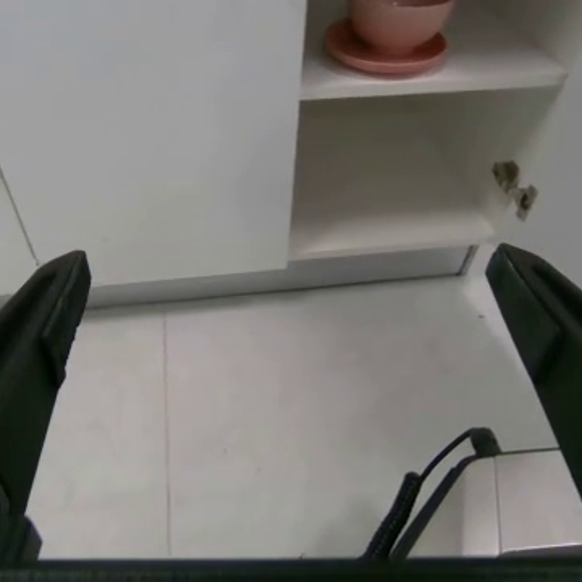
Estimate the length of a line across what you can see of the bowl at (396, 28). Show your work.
Real span: about 11.4 cm
Opposite edges: (354, 28), (442, 28)
Apparent span = 442 - 354 = 88 px
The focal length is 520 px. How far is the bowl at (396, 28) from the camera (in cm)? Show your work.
Distance = focal length * real span / apparent span = 520 * 11.4 / 88 = 67.4 cm
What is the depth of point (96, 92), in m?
0.598
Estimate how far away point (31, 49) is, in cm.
55.4
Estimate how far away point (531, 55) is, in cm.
72.4
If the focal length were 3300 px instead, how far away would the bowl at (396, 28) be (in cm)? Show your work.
Distance = focal length * real span / apparent span = 3300 * 11.4 / 88 = 427.5 cm
